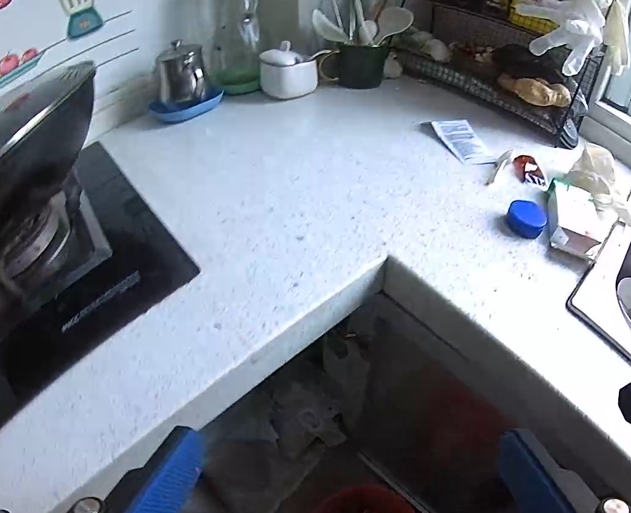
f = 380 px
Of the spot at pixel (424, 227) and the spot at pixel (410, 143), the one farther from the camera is the spot at pixel (410, 143).
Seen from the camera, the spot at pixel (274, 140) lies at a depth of 0.476 meters.
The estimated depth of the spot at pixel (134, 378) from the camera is 0.247 meters.
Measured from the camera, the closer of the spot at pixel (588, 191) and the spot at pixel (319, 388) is the spot at pixel (588, 191).
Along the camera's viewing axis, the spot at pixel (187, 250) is 0.337 meters out.
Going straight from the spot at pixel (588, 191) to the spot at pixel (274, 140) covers 0.414 meters.
